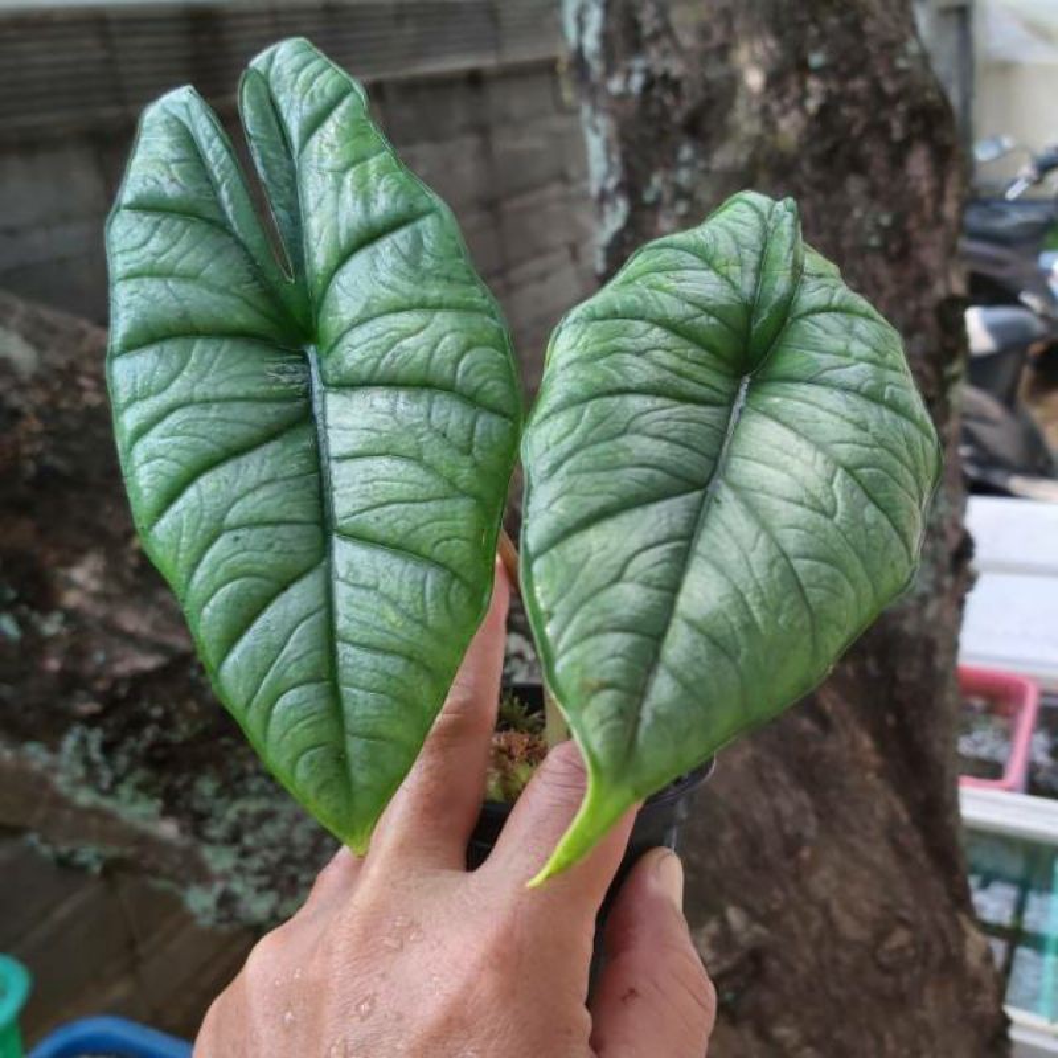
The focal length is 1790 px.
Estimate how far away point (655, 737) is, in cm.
35.9
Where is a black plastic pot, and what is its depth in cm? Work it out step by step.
Location: (642, 836)
Endpoints: (475, 828), (684, 820)
Size in the image = sqrt((684 - 475)^2 + (828 - 820)^2) = 209 px
Real size: about 6.3 cm
Distance from the camera = focal length * real size / size in the image = 1790 * 6.3 / 209 = 54.0 cm
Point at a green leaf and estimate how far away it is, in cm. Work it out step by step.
Location: (312, 423)
Endpoints: (259, 60), (365, 840)
Size in the image = sqrt((365 - 259)^2 + (840 - 60)^2) = 787 px
Real size: about 19.2 cm
Distance from the camera = focal length * real size / size in the image = 1790 * 19.2 / 787 = 43.7 cm
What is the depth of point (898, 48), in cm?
73.3
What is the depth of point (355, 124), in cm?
46.9
